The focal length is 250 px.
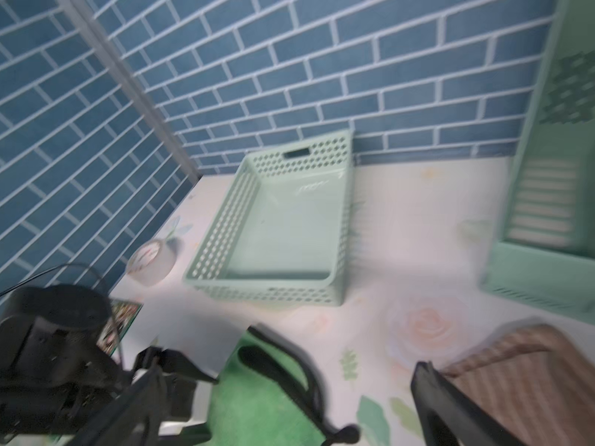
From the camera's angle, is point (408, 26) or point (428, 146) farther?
point (428, 146)

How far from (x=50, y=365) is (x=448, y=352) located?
0.386m

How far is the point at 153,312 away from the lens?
0.485 meters

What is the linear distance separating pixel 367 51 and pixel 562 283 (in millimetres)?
394

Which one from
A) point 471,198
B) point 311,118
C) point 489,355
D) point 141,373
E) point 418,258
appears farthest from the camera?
point 311,118

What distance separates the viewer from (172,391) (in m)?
0.252

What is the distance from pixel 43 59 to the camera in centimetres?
50.5

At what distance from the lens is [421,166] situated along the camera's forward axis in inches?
20.00

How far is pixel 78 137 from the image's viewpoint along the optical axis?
561 millimetres

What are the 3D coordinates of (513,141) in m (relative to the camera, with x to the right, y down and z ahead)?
(0.357, -0.126, 0.447)

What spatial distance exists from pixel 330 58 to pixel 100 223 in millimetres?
647

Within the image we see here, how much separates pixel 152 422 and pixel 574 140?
0.560 metres

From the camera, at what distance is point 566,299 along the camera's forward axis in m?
0.268

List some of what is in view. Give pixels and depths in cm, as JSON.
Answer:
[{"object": "dishcloth", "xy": [256, 405], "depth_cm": 32.0}, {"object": "brown striped cloth", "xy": [547, 367], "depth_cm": 24.0}]

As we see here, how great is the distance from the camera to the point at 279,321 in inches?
15.20

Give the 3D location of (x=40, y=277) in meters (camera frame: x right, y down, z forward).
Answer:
(-0.569, 0.113, 0.510)

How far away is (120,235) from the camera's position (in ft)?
2.137

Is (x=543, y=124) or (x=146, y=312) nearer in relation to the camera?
(x=543, y=124)
